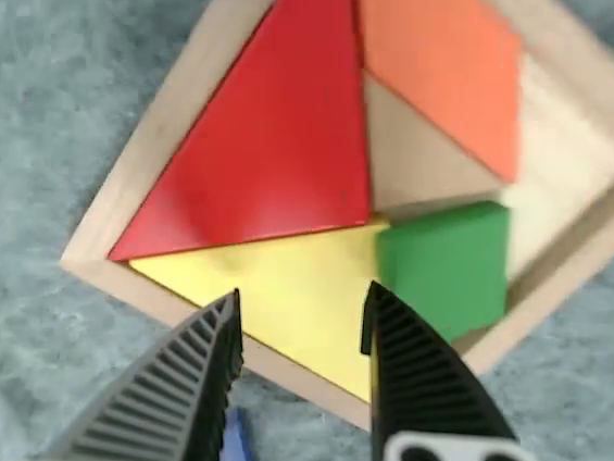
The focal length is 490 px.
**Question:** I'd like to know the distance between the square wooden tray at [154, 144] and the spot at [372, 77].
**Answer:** ~0.05 meters

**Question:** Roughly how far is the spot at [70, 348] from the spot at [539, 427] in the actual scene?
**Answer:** ~0.16 meters

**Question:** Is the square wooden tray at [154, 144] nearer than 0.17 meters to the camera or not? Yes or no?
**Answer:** yes

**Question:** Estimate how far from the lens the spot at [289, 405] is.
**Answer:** ~0.17 meters

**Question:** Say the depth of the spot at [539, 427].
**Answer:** ~0.18 meters

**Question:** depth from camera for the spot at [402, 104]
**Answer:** ~0.11 meters

